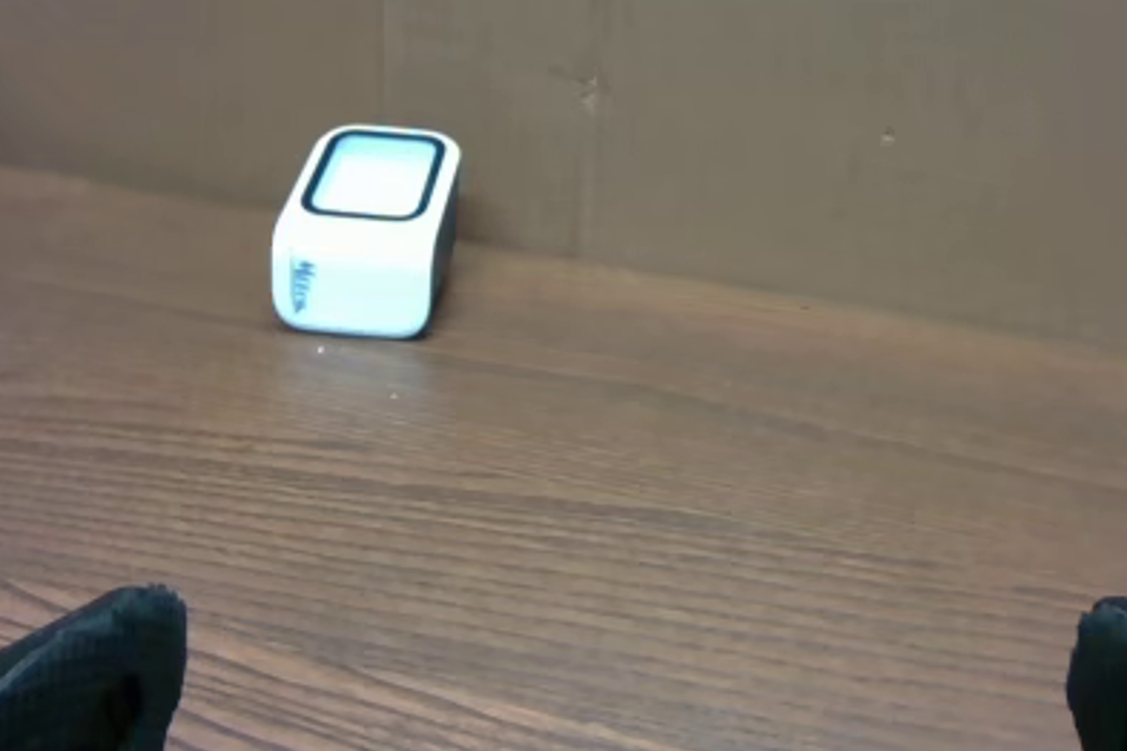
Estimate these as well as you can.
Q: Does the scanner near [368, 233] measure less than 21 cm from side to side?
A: Yes
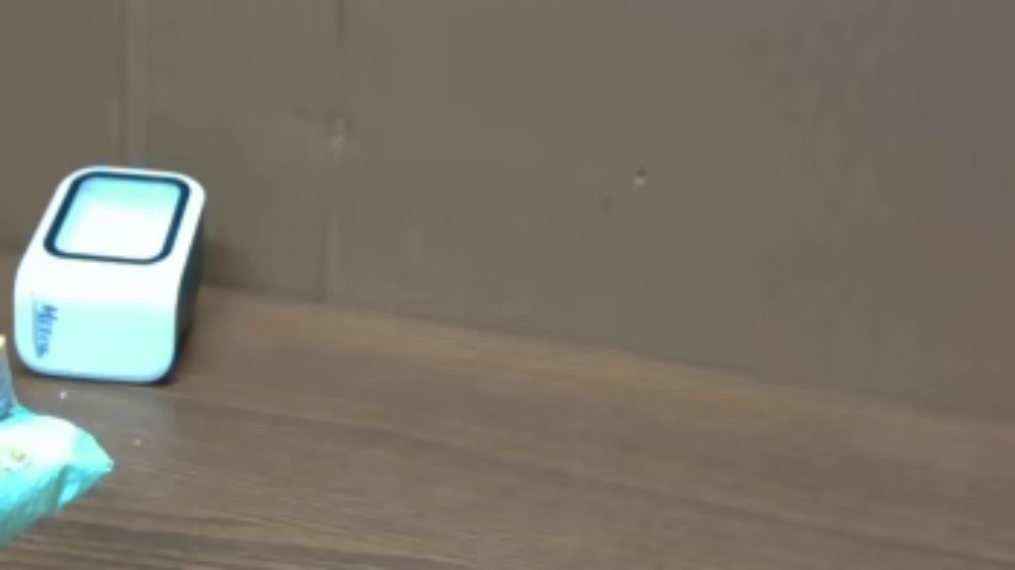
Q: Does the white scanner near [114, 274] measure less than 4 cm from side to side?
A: No
